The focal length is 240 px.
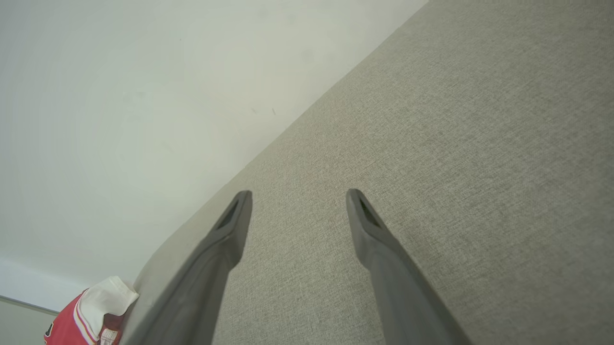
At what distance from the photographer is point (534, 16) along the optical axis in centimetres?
18.0

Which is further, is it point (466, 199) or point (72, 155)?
point (72, 155)

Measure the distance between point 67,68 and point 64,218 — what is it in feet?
1.724

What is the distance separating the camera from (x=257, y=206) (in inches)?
12.23

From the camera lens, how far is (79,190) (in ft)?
2.268

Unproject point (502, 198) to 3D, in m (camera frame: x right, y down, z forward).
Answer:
(0.112, 0.004, 0.132)

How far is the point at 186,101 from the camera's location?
1.829ft

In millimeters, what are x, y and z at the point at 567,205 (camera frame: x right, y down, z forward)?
(131, 7, 112)

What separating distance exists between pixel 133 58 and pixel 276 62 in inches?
12.09

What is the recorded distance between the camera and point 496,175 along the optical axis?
0.459ft

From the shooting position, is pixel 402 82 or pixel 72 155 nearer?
pixel 402 82

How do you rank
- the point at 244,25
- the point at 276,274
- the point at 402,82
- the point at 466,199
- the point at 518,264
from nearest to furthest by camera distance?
the point at 518,264, the point at 466,199, the point at 276,274, the point at 402,82, the point at 244,25

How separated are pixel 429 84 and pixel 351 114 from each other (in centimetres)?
8.9

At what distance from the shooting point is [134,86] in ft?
1.729

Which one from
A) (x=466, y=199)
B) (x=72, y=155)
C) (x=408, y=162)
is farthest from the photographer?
(x=72, y=155)

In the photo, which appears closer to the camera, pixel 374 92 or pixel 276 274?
pixel 276 274

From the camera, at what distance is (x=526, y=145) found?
136 mm

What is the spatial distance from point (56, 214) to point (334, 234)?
1.009m

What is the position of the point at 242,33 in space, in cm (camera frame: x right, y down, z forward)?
(-13.3, -32.6, 48.0)

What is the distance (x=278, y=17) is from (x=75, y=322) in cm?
71.4

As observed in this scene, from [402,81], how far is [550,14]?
12.2cm

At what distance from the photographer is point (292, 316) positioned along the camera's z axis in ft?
0.607

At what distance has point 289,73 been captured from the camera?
1.754 ft
